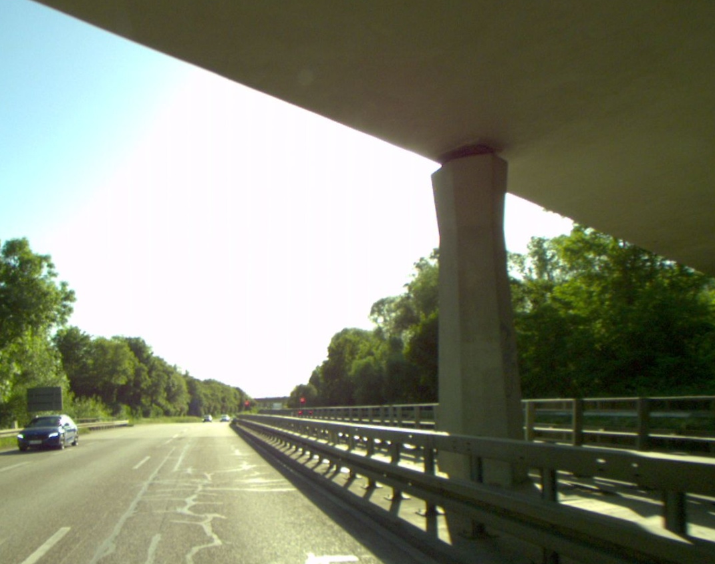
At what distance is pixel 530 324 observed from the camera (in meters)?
40.4

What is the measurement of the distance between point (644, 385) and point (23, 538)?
33.5 metres

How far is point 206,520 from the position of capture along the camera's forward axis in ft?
26.7

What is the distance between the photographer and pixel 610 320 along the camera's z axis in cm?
3853

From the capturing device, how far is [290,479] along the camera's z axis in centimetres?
1291

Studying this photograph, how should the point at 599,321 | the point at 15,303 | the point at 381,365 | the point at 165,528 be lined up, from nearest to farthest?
1. the point at 165,528
2. the point at 15,303
3. the point at 599,321
4. the point at 381,365

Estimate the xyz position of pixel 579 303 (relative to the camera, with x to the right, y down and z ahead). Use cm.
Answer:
(1230, 169, 4112)

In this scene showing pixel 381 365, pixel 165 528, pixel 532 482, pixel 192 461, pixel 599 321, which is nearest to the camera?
pixel 532 482

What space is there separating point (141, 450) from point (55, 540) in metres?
15.6

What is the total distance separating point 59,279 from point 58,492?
25841mm

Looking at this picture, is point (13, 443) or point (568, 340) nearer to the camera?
point (13, 443)

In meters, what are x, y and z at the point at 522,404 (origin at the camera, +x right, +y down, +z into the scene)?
(2.31, 1.86, 9.77)

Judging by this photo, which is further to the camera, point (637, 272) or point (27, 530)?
point (637, 272)

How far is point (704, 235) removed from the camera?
1877 centimetres

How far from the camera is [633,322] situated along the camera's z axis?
37.7 metres

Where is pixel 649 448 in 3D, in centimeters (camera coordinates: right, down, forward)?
(347, 215, 850)

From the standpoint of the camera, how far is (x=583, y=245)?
4540cm

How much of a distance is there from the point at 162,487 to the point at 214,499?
199cm

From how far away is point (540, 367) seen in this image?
41.5 meters

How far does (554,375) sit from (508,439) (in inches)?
1300

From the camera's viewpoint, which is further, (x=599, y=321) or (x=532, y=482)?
(x=599, y=321)

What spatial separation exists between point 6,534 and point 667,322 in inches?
1517

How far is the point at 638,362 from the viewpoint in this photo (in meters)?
38.6
